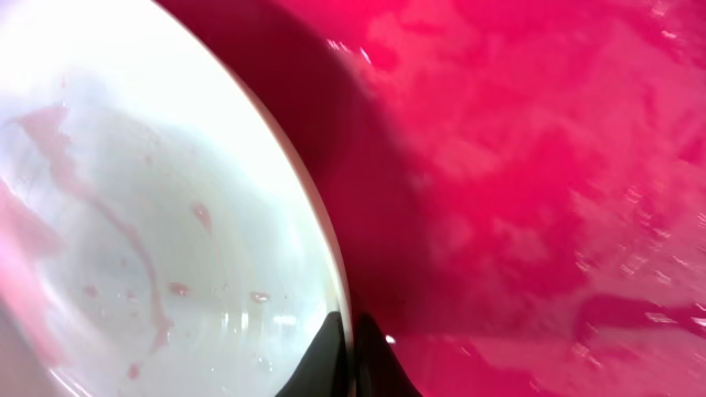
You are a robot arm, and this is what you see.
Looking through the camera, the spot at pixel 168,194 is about 10 centimeters away.
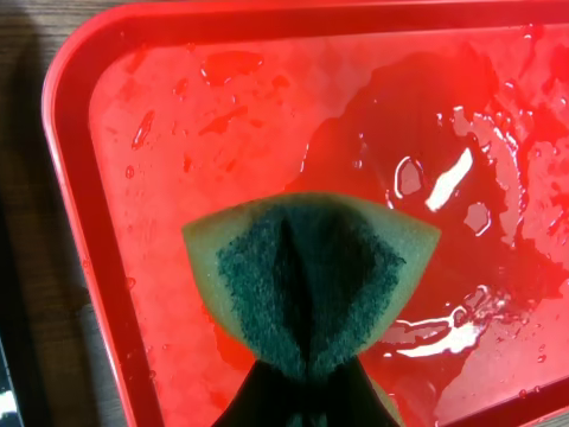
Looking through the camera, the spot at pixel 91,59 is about 17 centimeters away.
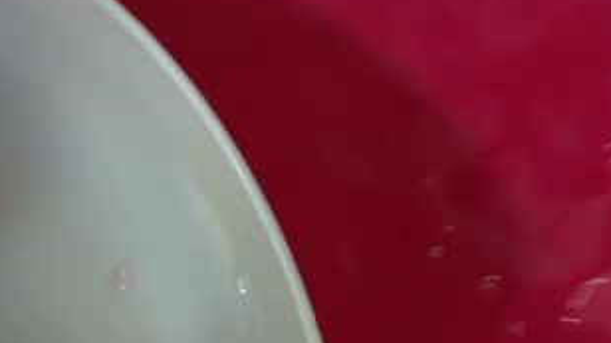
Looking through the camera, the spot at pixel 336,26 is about 13 centimeters away.
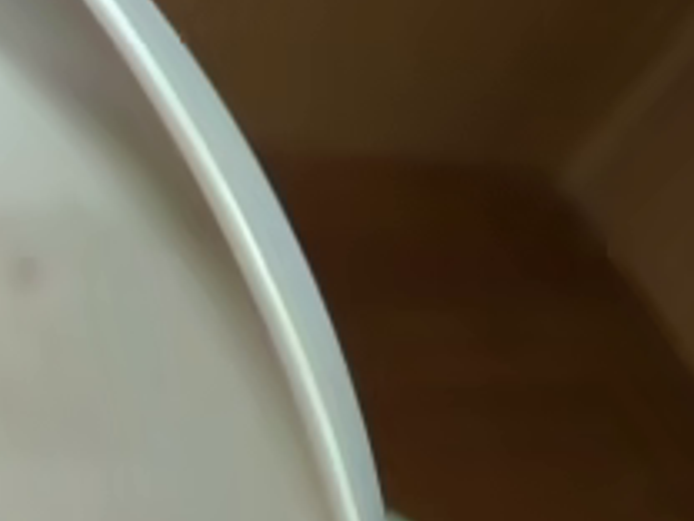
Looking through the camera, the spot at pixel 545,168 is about 87 centimeters away.
